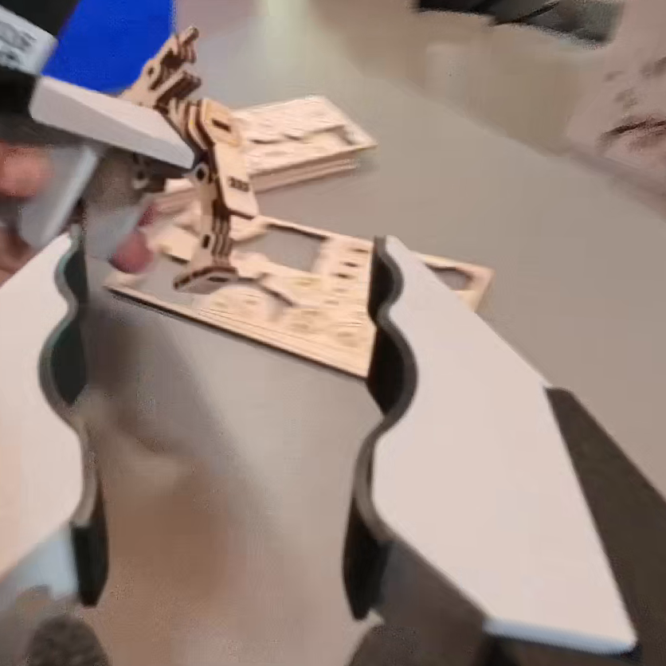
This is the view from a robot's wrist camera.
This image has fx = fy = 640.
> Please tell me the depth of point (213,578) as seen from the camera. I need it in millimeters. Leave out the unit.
204
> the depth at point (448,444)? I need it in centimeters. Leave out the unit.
8
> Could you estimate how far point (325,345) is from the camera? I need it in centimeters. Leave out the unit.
28
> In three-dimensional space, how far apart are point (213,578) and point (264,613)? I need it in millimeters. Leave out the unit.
19
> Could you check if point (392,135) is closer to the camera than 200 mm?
no
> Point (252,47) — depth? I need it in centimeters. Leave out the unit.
58
